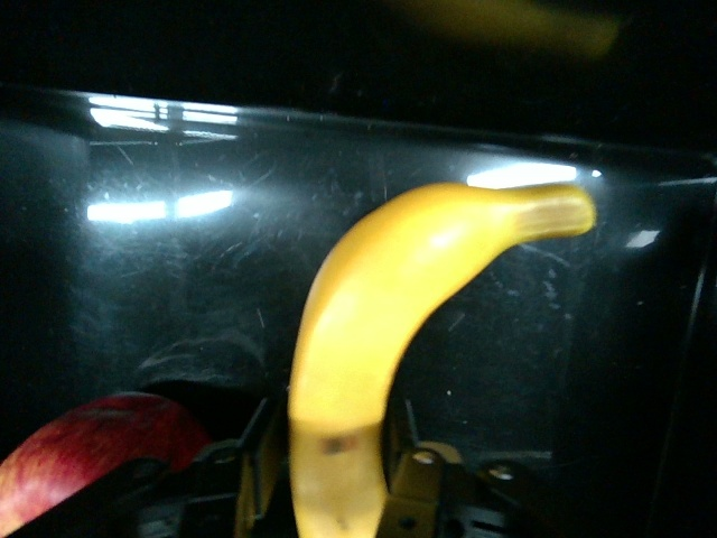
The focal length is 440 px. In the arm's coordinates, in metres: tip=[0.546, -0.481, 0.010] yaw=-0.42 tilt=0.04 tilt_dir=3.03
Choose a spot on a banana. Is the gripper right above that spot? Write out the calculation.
Banana: at (409, 254)
Spot straight below the gripper: (334, 438)
Error right in the picture ≈ 0.026 m
Error up in the picture ≈ 0.071 m
Picture right, in the arm's axes = (cos(yaw), sin(yaw)) = (cos(-0.42), sin(-0.42)) = (0.913, -0.408)
Picture up, in the arm's axes = (-sin(yaw), cos(yaw)) = (0.408, 0.913)
Move = error right × picture right + error up × picture up = 0.026 × (0.913, -0.408) + 0.071 × (0.408, 0.913) = (0.053, 0.054) m
Goal = tip + move = (0.546, -0.481) + (0.053, 0.054) = (0.599, -0.427) m
Distance to move = √(0.053² + 0.054²) = 0.076 m
Lined up (within 0.02 m)? 0.076 ≥ 0.02, so no
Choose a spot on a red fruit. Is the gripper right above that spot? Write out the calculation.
Red fruit: at (113, 430)
Spot straight below the gripper: (334, 438)
Error right in the picture ≈ -0.066 m
Error up in the picture ≈ 0.018 m
Picture right, in the arm's axes = (cos(yaw), sin(yaw)) = (cos(-0.42), sin(-0.42)) = (0.913, -0.408)
Picture up, in the arm's axes = (-sin(yaw), cos(yaw)) = (0.408, 0.913)
Move = error right × picture right + error up × picture up = -0.066 × (0.913, -0.408) + 0.018 × (0.408, 0.913) = (-0.053, 0.043) m
Goal = tip + move = (0.546, -0.481) + (-0.053, 0.043) = (0.493, -0.438) m
Distance to move = √((-0.053)² + 0.043²) = 0.068 m
Lined up (within 0.02 m)? 0.068 ≥ 0.02, so no
